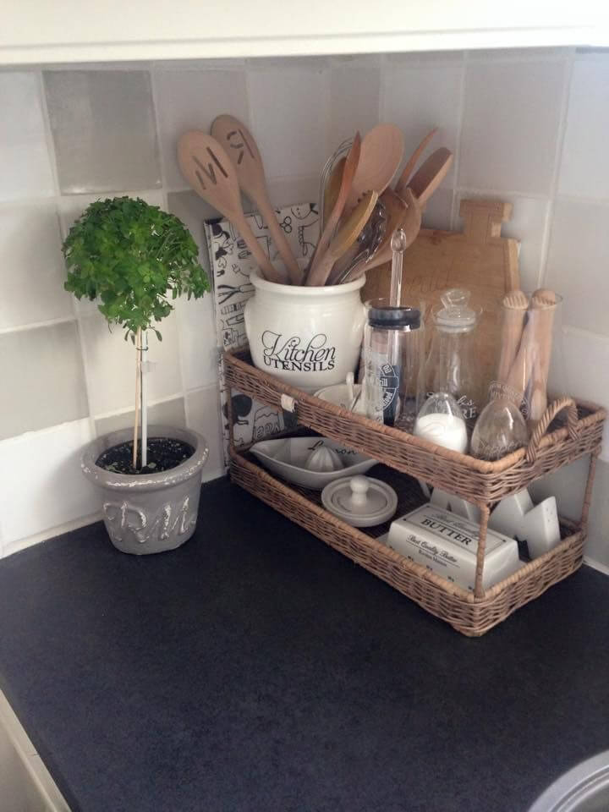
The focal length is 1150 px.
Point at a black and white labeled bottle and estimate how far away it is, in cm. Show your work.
Location: (393, 363)
Endpoints: (386, 300), (393, 424)
Apparent size = √((393 - 386)² + (424 - 300)²) = 124 px
Real size ≈ 12.6 cm
Depth = focal length × real size / apparent size = 1150 × 12.6 / 124 = 116.9 cm
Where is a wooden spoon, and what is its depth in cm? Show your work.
Location: (253, 182)
Endpoints: (224, 116), (299, 283)
Apparent size = √((299 - 224)² + (283 - 116)²) = 183 px
Real size ≈ 20.4 cm
Depth = focal length × real size / apparent size = 1150 × 20.4 / 183 = 128.2 cm
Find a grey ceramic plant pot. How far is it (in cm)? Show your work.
Location: (148, 495)
Endpoints: (148, 427), (151, 551)
Apparent size = √((151 - 148)² + (551 - 427)²) = 124 px
Real size ≈ 13.2 cm
Depth = focal length × real size / apparent size = 1150 × 13.2 / 124 = 122.4 cm
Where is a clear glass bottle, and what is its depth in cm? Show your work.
Location: (454, 352)
Endpoints: (452, 288), (466, 419)
Apparent size = √((466 - 452)² + (419 - 288)²) = 132 px
Real size ≈ 13.8 cm
Depth = focal length × real size / apparent size = 1150 × 13.8 / 132 = 120.2 cm
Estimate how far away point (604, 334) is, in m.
1.157
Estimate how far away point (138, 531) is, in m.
1.235
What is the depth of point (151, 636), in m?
1.138
